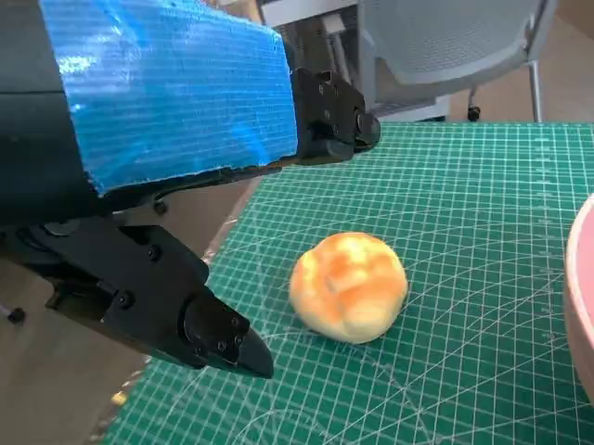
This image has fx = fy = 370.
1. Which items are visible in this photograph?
A black gripper with blue tape, a bread roll, a green gridded mat, part of a pink object and a grey chair are visible.
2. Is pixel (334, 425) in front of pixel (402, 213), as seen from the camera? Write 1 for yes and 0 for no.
1
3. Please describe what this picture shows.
The picture shows a black gripper with blue tape positioned near a golden-brown roll on a green gridded work surface, with a chair in the background.
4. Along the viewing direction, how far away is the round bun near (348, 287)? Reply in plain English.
I'd estimate 22.3 cm.
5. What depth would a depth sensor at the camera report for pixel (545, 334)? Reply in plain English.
Somewhere near 22.0 cm.
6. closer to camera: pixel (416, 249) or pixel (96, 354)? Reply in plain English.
Pretty sure it's pixel (416, 249).
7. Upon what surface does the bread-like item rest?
On the green gridded mat.
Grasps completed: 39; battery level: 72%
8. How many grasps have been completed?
39 grasps.
